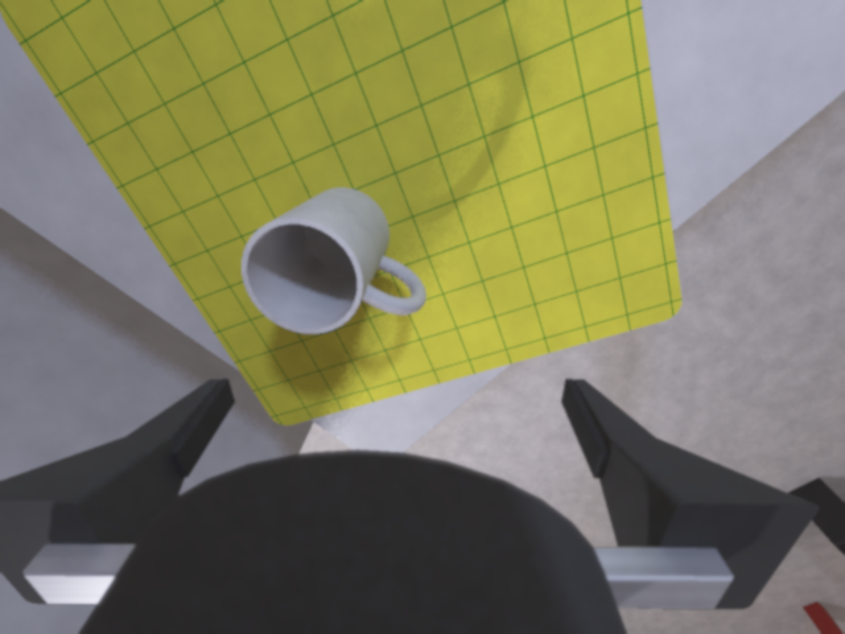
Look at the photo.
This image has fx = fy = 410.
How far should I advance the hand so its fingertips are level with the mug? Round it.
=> Approx. 7 in.
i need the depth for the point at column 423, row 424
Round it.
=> The point at column 423, row 424 sits about 15 in away.
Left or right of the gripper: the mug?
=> From what I can see, left.
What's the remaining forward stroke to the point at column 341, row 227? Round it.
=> I'd say 4 in.
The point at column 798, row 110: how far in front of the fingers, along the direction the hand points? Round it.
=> 7 in more.
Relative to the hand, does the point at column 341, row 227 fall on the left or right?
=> For the point at column 341, row 227, it's left.
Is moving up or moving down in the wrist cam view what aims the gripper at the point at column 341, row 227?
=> The answer is up.
